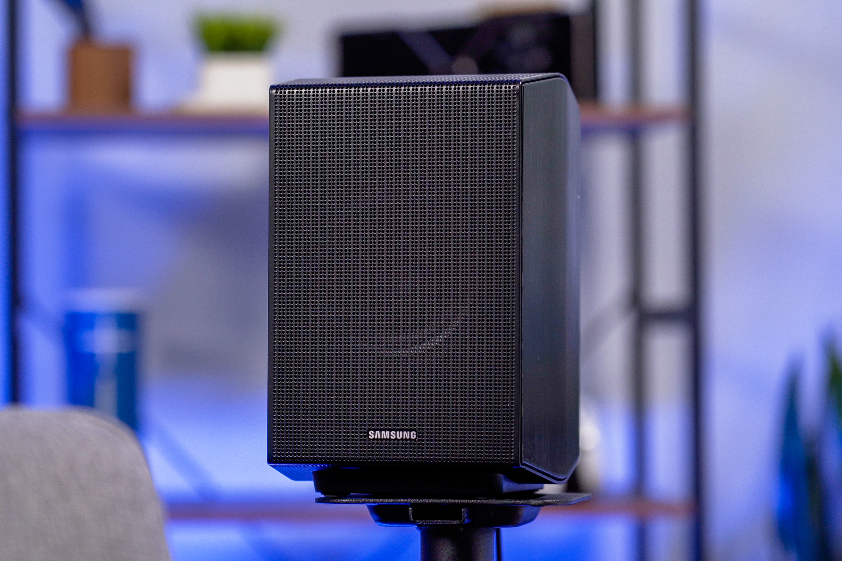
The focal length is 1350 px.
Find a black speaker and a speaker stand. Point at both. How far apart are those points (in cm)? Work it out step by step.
Black speaker: pixel (423, 283), depth ≈ 65.2 cm
Speaker stand: pixel (457, 519), depth ≈ 66.6 cm
Gap across the image ≈ 11.8 cm
Depth gap = 66.6 − 65.2 = 1.4 cm
Total distance = √(gap across the image² + depth gap²) = √(11.8² + 1.4²) = 11.9 cm
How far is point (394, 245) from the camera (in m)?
0.65
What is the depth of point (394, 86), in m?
0.66
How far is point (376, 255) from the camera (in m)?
0.65
